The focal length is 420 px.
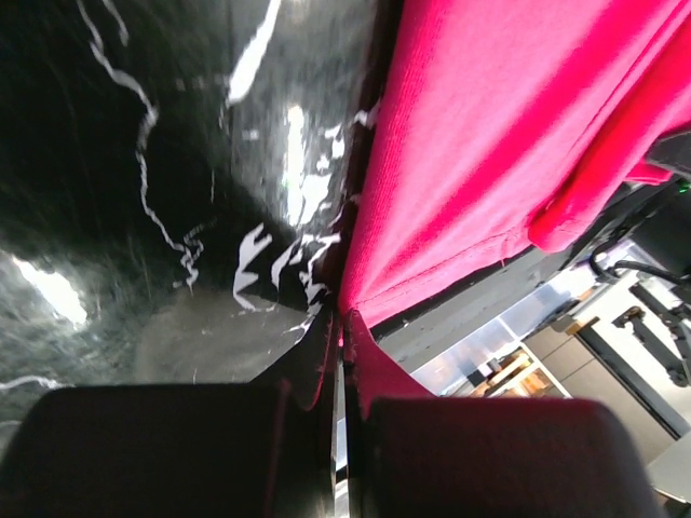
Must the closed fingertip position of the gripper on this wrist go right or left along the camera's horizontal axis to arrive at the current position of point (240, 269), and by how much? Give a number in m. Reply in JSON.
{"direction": "left", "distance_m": 0.024}

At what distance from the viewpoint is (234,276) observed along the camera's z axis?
0.333 feet

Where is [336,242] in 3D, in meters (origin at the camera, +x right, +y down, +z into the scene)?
(-0.003, -0.006, 0.118)

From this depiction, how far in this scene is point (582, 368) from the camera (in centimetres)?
411.8

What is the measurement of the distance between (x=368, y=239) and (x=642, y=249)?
0.364 metres

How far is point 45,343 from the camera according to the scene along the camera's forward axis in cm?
8.1

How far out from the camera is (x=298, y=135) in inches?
3.09

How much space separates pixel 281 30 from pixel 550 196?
0.173 metres

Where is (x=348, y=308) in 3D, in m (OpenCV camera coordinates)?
(0.000, 0.015, 0.138)

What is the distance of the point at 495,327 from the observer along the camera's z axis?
1.432 ft

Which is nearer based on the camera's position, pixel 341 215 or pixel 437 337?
pixel 341 215

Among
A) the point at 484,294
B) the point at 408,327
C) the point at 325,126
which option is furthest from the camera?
the point at 484,294

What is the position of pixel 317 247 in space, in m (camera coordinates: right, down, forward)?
(-0.008, -0.004, 0.114)

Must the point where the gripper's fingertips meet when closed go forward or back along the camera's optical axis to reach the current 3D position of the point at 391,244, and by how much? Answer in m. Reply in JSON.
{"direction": "back", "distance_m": 0.024}

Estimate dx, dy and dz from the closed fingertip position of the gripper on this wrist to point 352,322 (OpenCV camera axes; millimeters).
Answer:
(4, -1, -19)

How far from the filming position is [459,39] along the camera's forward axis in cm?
7.9

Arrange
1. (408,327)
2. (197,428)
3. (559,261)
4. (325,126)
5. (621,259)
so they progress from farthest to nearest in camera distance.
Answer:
(621,259) → (559,261) → (408,327) → (325,126) → (197,428)

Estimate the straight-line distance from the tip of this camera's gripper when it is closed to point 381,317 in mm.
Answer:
29

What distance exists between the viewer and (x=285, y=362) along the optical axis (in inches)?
3.64

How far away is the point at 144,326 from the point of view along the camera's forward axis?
0.312 ft

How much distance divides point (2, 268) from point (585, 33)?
136 millimetres

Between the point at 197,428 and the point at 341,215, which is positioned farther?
the point at 341,215

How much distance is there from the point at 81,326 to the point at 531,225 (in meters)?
0.198

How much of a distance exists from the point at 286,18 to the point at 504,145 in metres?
0.089

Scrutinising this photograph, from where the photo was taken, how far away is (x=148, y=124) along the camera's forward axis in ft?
0.196

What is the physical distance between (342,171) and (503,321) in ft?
1.279
